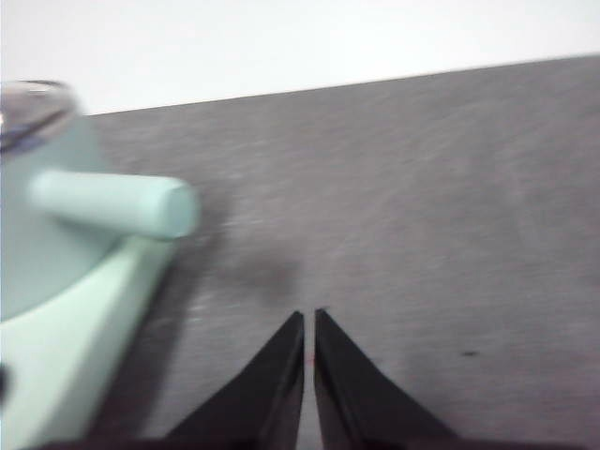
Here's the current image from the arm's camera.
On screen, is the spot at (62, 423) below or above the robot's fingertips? Below
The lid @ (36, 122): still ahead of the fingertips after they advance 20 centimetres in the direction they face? Nope
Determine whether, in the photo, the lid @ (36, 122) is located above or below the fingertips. Above
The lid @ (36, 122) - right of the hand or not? Nope
